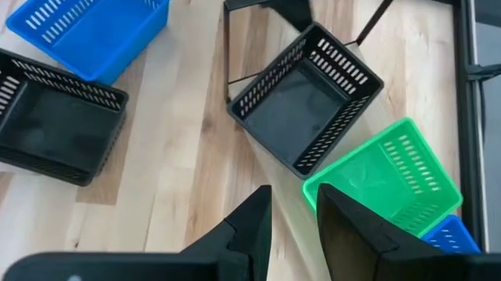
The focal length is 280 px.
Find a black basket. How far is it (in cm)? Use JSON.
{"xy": [304, 100], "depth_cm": 38.1}
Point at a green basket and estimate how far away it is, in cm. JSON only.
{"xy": [389, 174], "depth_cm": 36.5}
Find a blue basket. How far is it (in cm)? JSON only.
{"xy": [93, 28], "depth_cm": 38.4}
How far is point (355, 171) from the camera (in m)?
0.365
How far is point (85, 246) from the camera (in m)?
0.329
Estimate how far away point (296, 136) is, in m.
0.371
